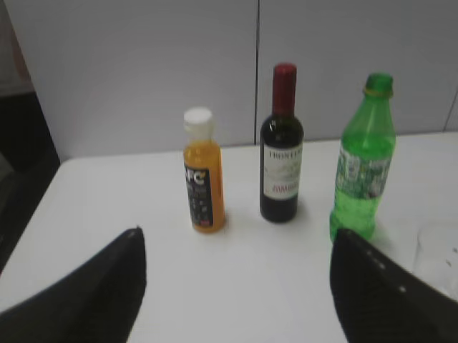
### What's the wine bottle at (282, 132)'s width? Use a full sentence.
The breadth of the wine bottle at (282, 132) is about 57 millimeters.

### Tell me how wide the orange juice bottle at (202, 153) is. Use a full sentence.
To grasp the orange juice bottle at (202, 153), the gripper must open about 52 millimeters.

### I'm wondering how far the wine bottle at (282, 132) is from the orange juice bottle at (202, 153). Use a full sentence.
Between the orange juice bottle at (202, 153) and the wine bottle at (282, 132), the distance is 111 millimeters.

